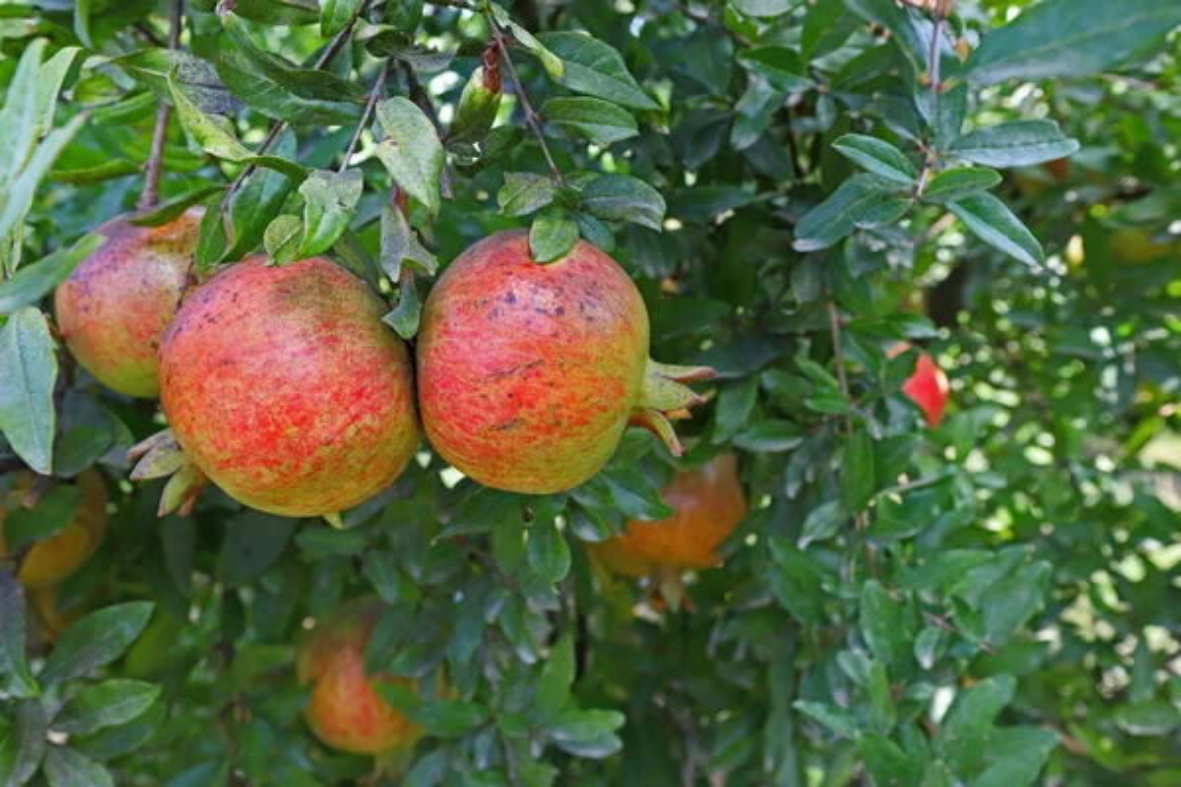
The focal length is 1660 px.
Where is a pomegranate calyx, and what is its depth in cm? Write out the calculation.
Position in the image: (668, 400)
Endpoints: (654, 433), (682, 366)
Size in the image = √((682 - 654)² + (433 - 366)²) = 73 px
Physical size ≈ 2.5 cm
Depth = focal length × physical size / size in the image = 1660 × 2.5 / 73 = 56.8 cm
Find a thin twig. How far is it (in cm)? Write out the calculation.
Position in the image: (522, 95)
Endpoints: (487, 12), (558, 181)
Size in the image = √((558 - 487)² + (181 - 12)²) = 183 px
Physical size ≈ 6.2 cm
Depth = focal length × physical size / size in the image = 1660 × 6.2 / 183 = 56.2 cm
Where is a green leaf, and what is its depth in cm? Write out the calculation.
Position in the image: (284, 83)
Endpoints: (223, 52), (359, 119)
Size in the image = √((359 - 223)² + (119 - 52)²) = 152 px
Physical size ≈ 5.0 cm
Depth = focal length × physical size / size in the image = 1660 × 5.0 / 152 = 54.6 cm
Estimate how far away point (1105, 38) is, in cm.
46.8
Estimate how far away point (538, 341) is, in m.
0.534
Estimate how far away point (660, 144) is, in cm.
73.9
